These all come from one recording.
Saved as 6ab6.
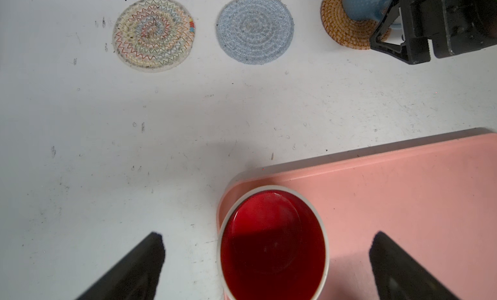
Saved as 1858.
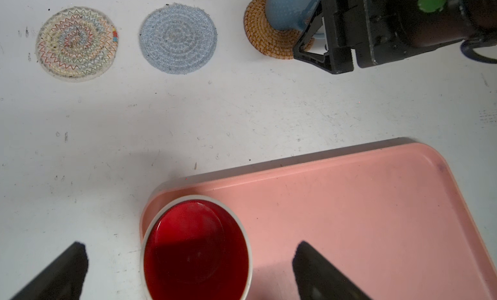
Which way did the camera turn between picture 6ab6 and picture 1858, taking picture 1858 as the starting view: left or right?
left
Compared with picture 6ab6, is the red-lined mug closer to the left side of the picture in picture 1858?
yes
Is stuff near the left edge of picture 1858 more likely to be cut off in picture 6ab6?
no
